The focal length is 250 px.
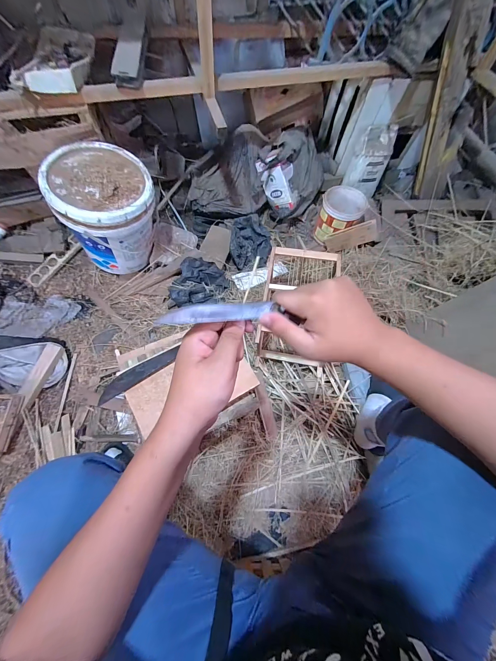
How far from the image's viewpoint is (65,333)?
87.8cm

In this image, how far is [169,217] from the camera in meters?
1.170

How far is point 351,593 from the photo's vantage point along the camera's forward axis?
0.352 m

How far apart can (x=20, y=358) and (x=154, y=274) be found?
513 millimetres

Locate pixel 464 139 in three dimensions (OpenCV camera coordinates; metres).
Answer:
(1.094, -0.965, 1.285)

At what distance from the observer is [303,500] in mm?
766

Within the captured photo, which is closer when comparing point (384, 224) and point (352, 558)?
point (352, 558)

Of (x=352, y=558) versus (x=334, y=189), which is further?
(x=334, y=189)

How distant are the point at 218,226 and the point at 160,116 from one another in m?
0.633

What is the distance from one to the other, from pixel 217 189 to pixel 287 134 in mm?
349

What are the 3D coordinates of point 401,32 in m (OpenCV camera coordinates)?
(0.490, -0.950, 0.810)

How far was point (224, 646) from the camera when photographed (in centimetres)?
32.0

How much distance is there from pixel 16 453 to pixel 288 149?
4.566ft

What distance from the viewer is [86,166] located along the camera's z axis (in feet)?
2.552

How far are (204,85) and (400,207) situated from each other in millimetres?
922

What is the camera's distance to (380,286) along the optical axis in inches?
36.34

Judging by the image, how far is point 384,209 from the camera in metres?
1.173

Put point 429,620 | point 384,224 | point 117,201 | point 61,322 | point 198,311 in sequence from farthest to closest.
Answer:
point 384,224
point 61,322
point 117,201
point 429,620
point 198,311

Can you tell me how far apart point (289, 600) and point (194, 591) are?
14.1 centimetres

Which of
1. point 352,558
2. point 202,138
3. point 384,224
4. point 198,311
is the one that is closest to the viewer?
point 198,311

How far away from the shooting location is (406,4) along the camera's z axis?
30.10 inches

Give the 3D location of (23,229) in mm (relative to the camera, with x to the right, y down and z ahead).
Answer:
(-899, -406, 1019)

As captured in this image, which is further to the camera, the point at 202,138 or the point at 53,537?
the point at 202,138
